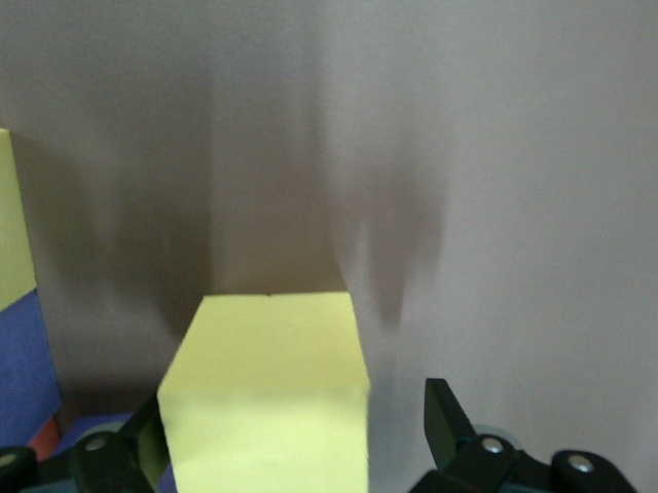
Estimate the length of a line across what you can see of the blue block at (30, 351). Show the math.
True size ≈ 6.1 cm
Opposite edges: (30, 292), (30, 440)
Size in the image = 440 - 292 = 148 px
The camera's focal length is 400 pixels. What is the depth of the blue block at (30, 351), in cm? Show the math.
Distance = focal length * true size / size in the image = 400 * 6.1 / 148 = 16.5 cm
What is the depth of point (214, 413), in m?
0.113
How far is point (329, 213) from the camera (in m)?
0.159
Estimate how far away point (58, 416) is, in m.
0.184
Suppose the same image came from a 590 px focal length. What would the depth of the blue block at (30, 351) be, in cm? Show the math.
Distance = focal length * true size / size in the image = 590 * 6.1 / 148 = 24.3 cm
